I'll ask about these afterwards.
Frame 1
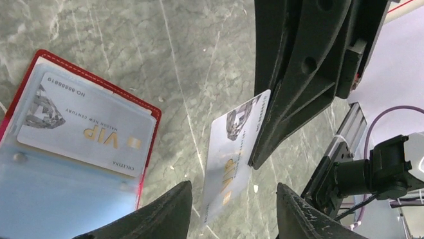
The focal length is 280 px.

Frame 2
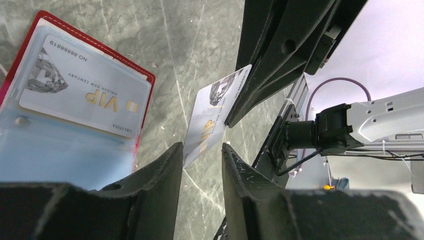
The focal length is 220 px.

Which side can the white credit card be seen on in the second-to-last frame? left
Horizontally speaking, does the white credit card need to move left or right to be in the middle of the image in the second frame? right
